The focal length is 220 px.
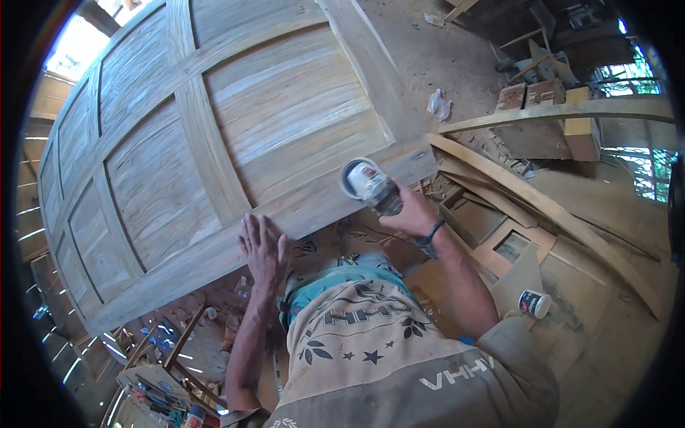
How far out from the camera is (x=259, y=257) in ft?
1.45

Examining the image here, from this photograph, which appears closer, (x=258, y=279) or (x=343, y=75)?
(x=258, y=279)

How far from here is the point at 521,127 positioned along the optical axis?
1.29m

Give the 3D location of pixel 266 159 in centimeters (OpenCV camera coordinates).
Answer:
(-20.2, -12.1, 48.3)

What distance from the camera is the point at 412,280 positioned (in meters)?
1.54

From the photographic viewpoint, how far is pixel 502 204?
1358mm

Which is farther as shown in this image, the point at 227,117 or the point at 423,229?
the point at 227,117

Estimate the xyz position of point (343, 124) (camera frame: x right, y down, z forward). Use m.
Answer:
(-0.021, -0.210, 0.508)

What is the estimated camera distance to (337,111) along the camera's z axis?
0.50m

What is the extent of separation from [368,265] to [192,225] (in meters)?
0.49

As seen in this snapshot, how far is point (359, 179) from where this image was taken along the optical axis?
433 millimetres

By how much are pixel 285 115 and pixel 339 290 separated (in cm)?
40.7

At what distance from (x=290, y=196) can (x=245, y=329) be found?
1.033ft

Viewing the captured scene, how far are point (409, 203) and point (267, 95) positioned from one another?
16.27 inches

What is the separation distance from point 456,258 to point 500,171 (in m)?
0.99

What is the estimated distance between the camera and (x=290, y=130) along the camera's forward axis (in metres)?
0.48

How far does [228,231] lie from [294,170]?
22.0 centimetres

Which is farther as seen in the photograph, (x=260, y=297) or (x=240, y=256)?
(x=240, y=256)

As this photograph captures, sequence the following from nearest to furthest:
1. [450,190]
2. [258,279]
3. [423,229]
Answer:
[423,229]
[258,279]
[450,190]

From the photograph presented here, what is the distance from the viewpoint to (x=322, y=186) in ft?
1.68

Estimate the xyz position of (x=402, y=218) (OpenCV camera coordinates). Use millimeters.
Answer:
(97, 14, 415)

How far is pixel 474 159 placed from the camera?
122.8 cm

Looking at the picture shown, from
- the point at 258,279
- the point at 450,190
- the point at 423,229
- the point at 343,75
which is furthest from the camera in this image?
the point at 450,190
